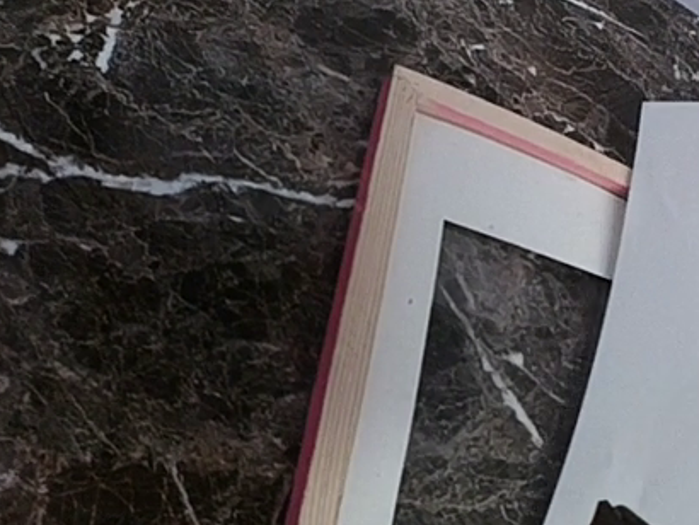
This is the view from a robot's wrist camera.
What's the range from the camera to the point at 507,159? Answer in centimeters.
27.4
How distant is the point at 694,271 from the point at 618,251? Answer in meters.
0.050
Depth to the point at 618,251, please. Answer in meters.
0.285
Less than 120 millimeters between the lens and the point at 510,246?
no
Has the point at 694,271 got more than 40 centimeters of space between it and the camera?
no
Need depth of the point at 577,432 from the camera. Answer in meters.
0.247
